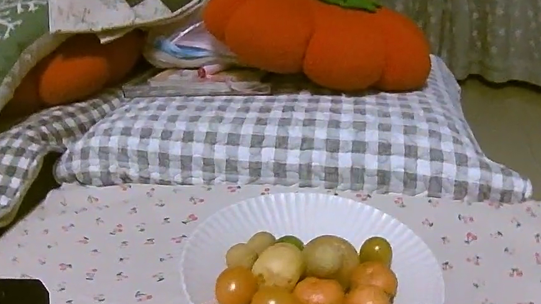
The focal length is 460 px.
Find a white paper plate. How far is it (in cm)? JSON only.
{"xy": [306, 216], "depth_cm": 43.5}
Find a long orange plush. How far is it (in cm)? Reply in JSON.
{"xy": [282, 25], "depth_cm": 58.7}
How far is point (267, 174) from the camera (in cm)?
53.9
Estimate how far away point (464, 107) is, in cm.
185.6
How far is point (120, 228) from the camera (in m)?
0.487
